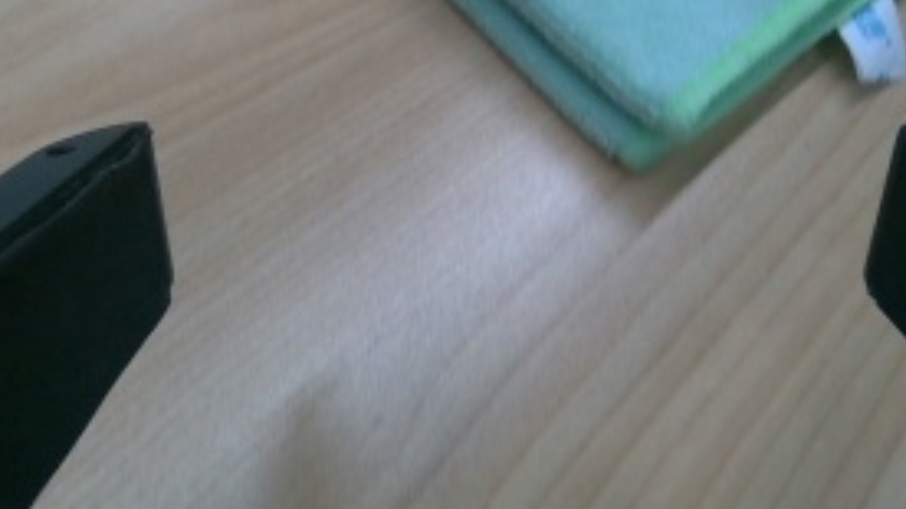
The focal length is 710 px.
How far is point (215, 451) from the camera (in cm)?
13.5
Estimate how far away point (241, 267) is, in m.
0.15
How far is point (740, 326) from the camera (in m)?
0.15
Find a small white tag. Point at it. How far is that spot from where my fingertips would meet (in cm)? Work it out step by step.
Where the fingertips would meet: pixel (537, 198), depth: about 11.2 cm
Small white tag: pixel (871, 34), depth: about 17.7 cm
Forward = object depth - fingertip depth = 17.7 - 11.2 = 6.5 cm
Right of the fingertips: about 9.0 cm
Down from the fingertips: about -3.7 cm
Distance = sqrt(forward^2 + right^2 + down^2) = sqrt(6.5^2 + 9.0^2 + (-3.7)^2) = 11.7 cm
